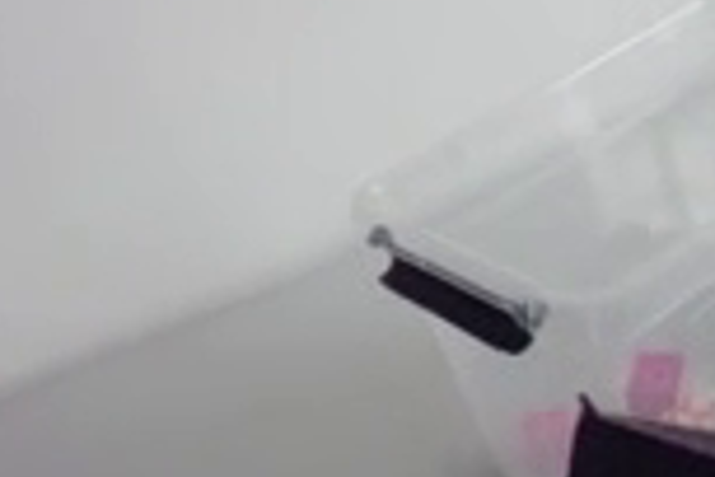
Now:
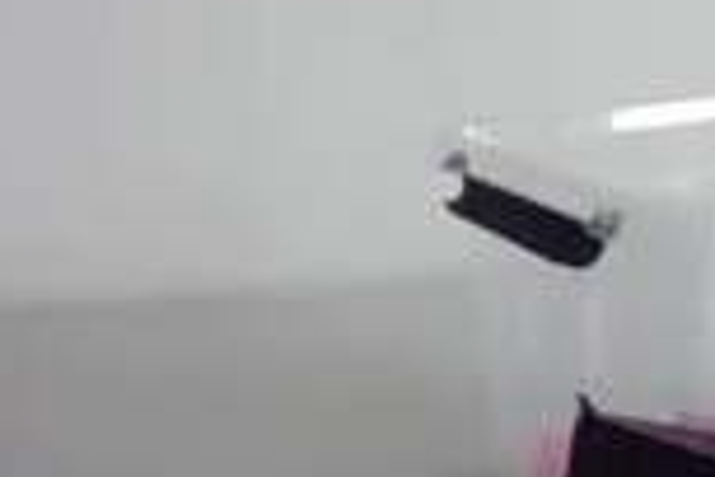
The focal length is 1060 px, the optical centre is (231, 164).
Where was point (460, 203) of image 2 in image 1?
[389, 278]
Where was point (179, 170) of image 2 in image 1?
[112, 220]
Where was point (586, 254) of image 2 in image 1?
[518, 343]
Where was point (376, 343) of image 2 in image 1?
[346, 334]
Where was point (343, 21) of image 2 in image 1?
[218, 33]
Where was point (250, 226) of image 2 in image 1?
[193, 247]
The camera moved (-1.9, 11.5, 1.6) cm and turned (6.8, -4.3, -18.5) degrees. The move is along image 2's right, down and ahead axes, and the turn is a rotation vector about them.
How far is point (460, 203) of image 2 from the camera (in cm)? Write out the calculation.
Same point in image 1: (389, 278)
Lens distortion: small
With the camera's turn undone = (389, 278) rotated by (-6.8, 4.3, 18.5) degrees = (408, 467)
Parallax in y = 467 - 203 = 264 px
Pixels from centre = 467 - 164 = 303 px
Depth = (focal length × move down - pixels from centre × move ahead) / parallax = (1060 × 11.5 - 303 × 1.6) / 264 = (12190 - 484.8) / 264 = 11705.2 / 264 = 44.3 cm
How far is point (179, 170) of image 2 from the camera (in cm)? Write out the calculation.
Same point in image 1: (112, 220)
Lens distortion: small
With the camera's turn undone = (112, 220) rotated by (-6.8, 4.3, 18.5) degrees = (158, 316)
Parallax in y = 316 - 170 = 146 px
Pixels from centre = 316 - 164 = 152 px
Depth = (focal length × move down - pixels from centre × move ahead) / parallax = (1060 × 11.5 - 152 × 1.6) / 146 = (12190 - 243.2) / 146 = 11946.8 / 146 = 81.8 cm
